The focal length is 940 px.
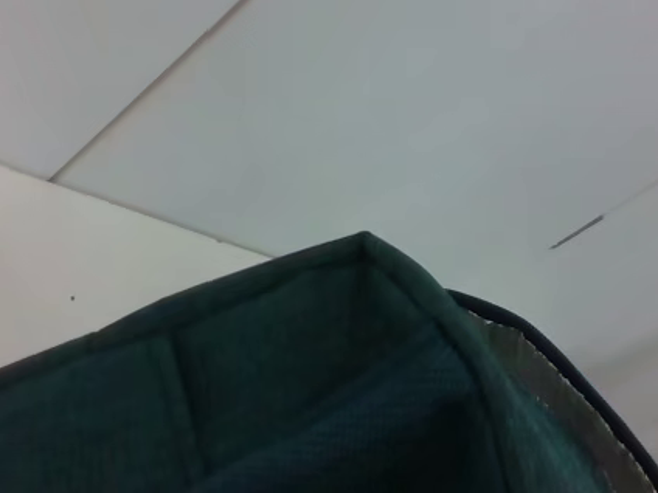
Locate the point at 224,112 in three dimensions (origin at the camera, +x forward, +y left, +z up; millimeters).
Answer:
(459, 51, 65)

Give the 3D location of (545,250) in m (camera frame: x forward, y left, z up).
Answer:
(0.706, -0.160, -0.003)

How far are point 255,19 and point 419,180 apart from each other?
18.5cm

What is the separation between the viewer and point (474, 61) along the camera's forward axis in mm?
487

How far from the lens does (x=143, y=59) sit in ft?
1.35

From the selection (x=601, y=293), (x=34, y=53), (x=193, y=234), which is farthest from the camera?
(x=601, y=293)

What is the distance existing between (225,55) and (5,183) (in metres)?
0.12

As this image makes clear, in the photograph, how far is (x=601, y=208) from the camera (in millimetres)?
672

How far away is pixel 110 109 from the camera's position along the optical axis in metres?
0.43

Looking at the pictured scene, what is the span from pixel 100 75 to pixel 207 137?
0.239ft

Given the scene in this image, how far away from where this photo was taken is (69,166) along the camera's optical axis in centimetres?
45.7

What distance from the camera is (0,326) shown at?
0.39m

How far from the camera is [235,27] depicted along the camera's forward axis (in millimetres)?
415

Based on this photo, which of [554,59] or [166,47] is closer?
[166,47]

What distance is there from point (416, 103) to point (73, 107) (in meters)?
0.18

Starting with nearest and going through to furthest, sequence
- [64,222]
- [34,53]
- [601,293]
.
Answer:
[34,53], [64,222], [601,293]

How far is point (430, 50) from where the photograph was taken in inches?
18.46

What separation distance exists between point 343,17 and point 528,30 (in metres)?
0.10

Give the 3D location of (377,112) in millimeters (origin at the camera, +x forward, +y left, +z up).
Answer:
(497, -25, 70)

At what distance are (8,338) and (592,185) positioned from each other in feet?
1.32

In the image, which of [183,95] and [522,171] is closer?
[183,95]

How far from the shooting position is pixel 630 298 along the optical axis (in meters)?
0.84

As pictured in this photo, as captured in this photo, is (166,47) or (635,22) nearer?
(166,47)
